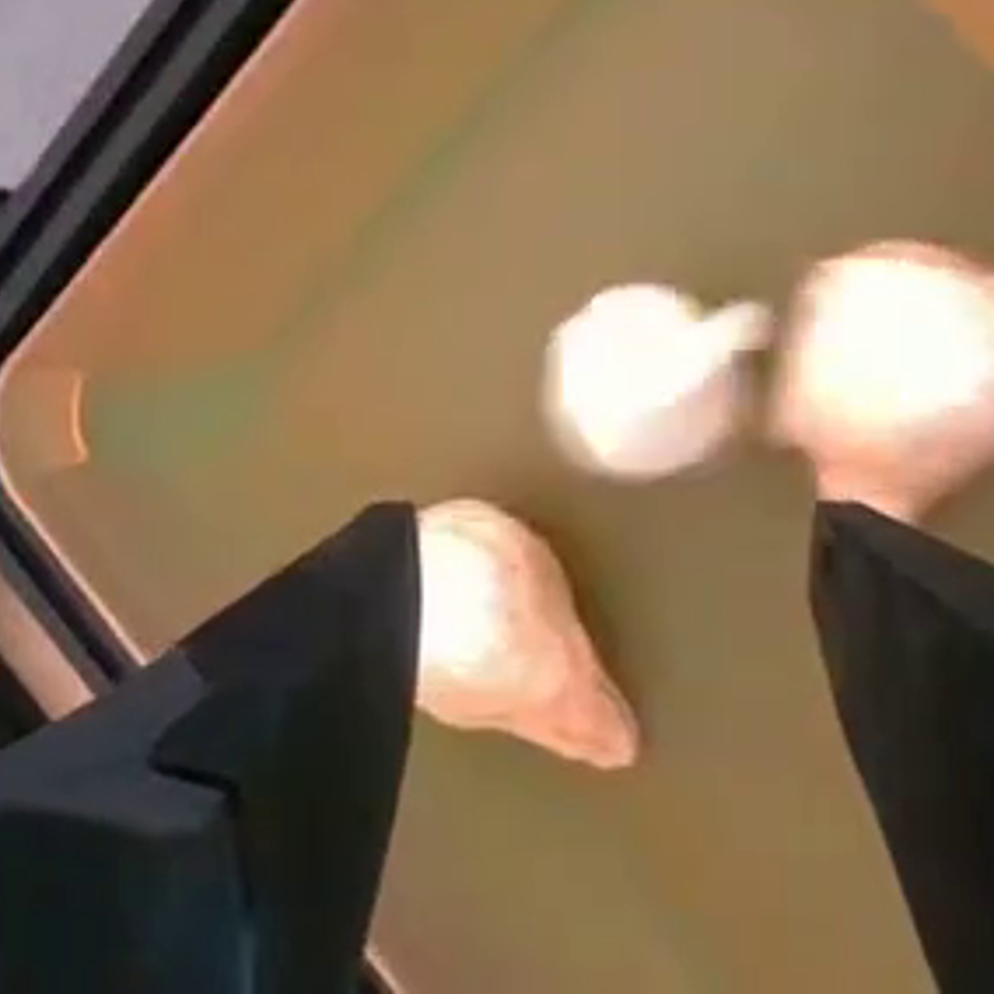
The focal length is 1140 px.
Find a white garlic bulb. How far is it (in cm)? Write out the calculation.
Pixel: (642, 400)
Edges: (548, 362), (746, 405)
Size in pixels = √((746 - 548)² + (405 - 362)²) = 203 px
Real size ≈ 3.8 cm
Depth = focal length · real size / size in pixels = 1140 · 3.8 / 203 = 21.3 cm
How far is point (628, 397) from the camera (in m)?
0.21
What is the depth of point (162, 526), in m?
0.22
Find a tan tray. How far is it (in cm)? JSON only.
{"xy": [691, 47], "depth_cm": 22.2}
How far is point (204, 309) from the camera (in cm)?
23.0
